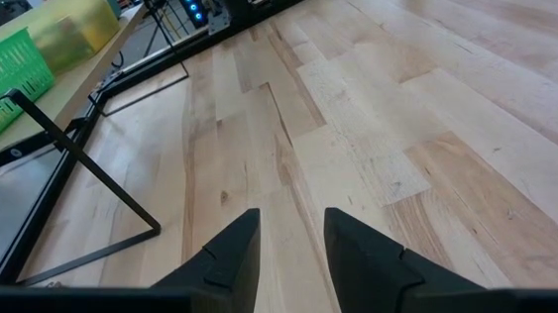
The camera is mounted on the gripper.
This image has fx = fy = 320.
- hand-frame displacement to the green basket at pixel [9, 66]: left by 0.23 m, up by 0.04 m and forward by 0.18 m
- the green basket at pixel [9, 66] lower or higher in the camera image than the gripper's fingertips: higher
